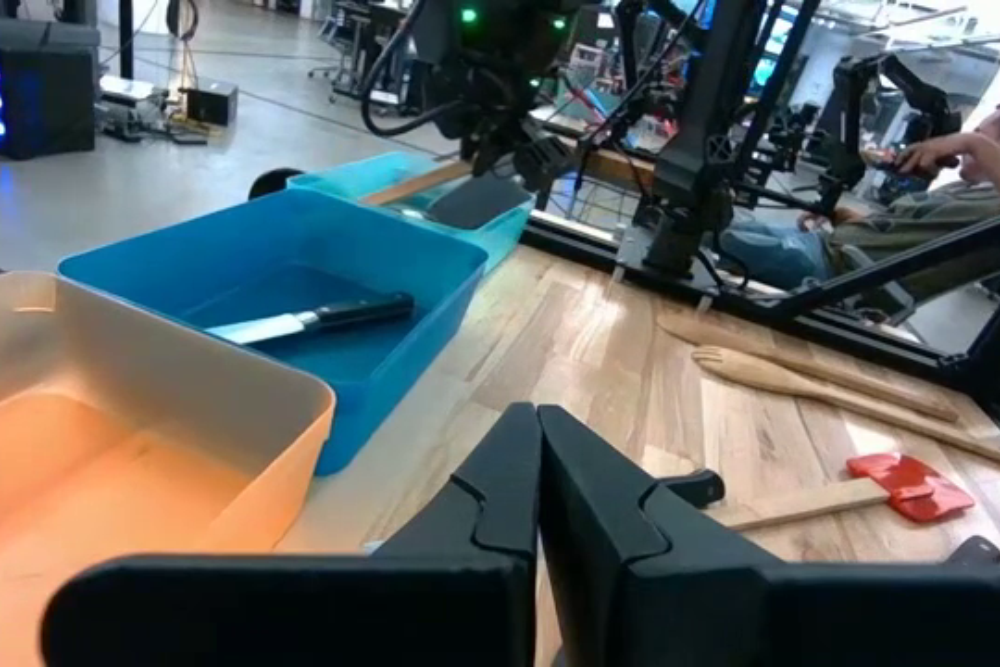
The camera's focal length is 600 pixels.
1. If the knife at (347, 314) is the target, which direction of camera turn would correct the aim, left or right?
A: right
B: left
B
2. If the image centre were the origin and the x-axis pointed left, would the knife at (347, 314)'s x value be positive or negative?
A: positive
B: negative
A
